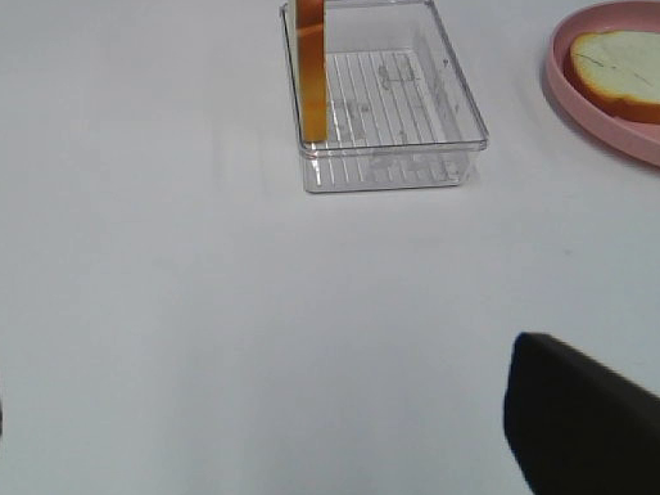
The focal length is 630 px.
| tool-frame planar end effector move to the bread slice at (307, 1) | right: 0.043 m, then up: 0.054 m |
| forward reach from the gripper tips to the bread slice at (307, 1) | 0.356 m |
